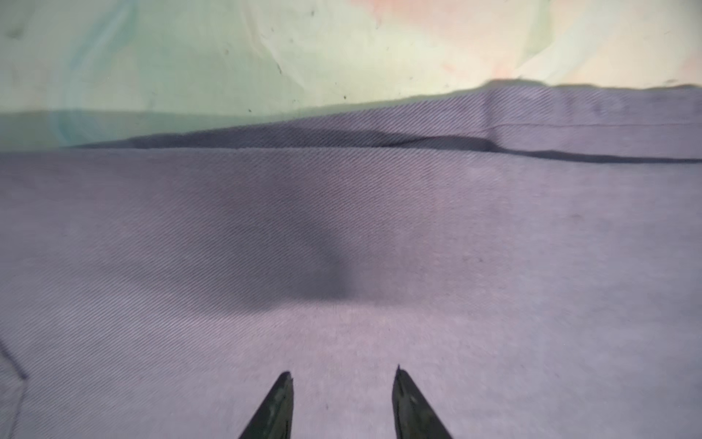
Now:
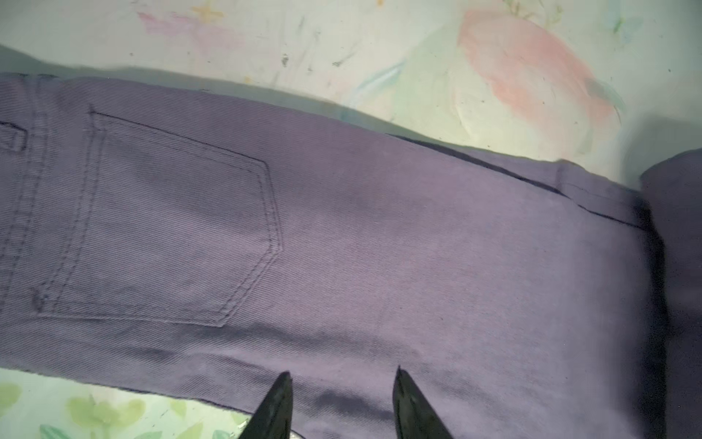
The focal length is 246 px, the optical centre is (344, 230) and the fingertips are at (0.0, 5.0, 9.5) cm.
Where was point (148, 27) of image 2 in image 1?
out of view
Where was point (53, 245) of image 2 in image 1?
out of view
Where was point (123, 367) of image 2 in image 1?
out of view
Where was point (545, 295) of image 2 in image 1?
[496, 332]
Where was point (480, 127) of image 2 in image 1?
[320, 65]
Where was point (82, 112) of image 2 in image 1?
out of view
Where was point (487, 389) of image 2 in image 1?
out of view
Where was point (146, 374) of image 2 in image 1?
out of view
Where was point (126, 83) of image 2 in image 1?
out of view
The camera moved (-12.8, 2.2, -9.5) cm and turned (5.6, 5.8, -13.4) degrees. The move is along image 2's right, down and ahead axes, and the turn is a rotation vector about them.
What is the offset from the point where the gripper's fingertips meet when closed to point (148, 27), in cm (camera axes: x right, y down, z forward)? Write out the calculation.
Match in image 1: out of view, so can't triangulate
Estimated depth ≈ 18.2 cm
Right of the camera ≈ -14.5 cm
Down from the camera ≈ -14.1 cm
Offset = (right, down, depth) - fingertips = (-14.5, -14.1, 18.2) - (0.0, 5.0, 9.5) = (-14.5, -19.1, 8.7) cm
Is that point where the fingertips would close? no
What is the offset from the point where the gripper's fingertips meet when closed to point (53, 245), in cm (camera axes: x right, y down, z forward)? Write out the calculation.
Match in image 1: out of view, so can't triangulate
Estimated depth ≈ 16.4 cm
Right of the camera = (x - centre x) · depth / focal length = (53 - 344) · 16.4 / 246 = -19.4 cm
Down from the camera = (y - centre y) · depth / focal length = (245 - 230) · 16.4 / 246 = 1.0 cm
Offset = (right, down, depth) - fingertips = (-19.4, 1.0, 16.4) - (0.0, 5.0, 9.5) = (-19.4, -4.0, 6.9) cm
Is that point where the fingertips would close? no
